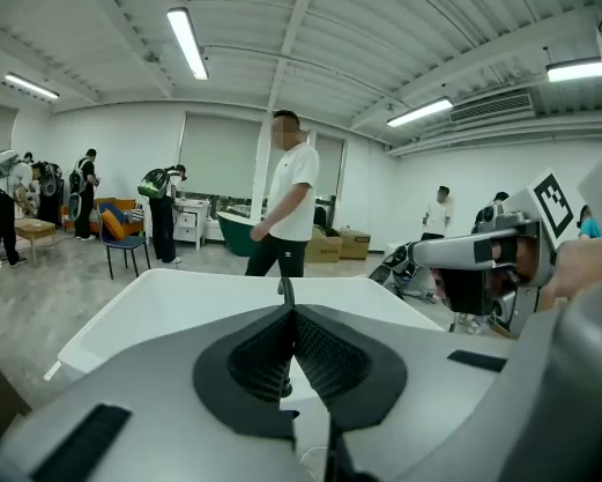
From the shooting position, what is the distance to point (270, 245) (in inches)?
47.11

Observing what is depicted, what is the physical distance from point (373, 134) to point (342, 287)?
3459 millimetres

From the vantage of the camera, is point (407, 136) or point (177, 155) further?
point (407, 136)

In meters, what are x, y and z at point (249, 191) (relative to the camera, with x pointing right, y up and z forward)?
(-0.978, 0.930, 3.096)

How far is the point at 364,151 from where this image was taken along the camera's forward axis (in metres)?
3.404

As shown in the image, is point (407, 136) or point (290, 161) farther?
point (407, 136)

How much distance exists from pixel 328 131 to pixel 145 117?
3554mm

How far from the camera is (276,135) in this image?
3.242 ft

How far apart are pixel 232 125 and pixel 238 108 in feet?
1.117

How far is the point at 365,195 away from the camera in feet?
12.057

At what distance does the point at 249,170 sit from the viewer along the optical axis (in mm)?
2973

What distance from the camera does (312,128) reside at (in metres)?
2.973

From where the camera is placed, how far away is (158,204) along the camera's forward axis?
1.673 meters

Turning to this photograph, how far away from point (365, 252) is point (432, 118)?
109.03 inches

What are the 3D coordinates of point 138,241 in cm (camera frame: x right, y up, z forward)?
(-170.6, -4.4, 141.4)

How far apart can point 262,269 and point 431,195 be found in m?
3.500

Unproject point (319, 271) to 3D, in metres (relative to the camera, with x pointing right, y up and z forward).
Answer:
(0.279, -0.456, 2.631)

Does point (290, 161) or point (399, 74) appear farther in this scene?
point (399, 74)

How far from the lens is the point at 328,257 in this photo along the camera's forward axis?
9.604 ft

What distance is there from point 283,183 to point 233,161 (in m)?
2.394

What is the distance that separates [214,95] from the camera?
2110 mm

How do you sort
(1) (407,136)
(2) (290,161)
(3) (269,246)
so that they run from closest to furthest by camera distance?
(2) (290,161)
(3) (269,246)
(1) (407,136)

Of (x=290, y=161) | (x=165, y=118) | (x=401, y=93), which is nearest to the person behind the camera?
(x=290, y=161)
